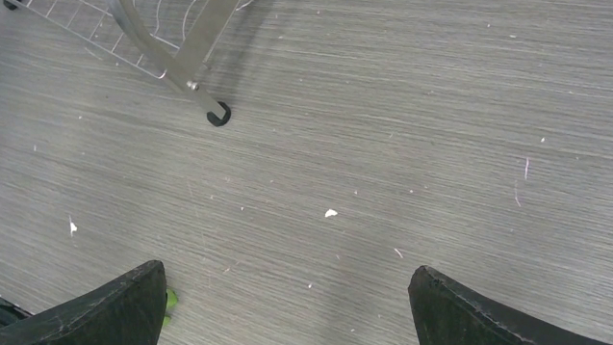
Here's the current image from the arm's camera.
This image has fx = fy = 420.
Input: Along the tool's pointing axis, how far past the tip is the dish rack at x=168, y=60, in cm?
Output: 21.6cm
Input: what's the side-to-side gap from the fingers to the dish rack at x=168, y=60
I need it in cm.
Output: Left: 9.2cm
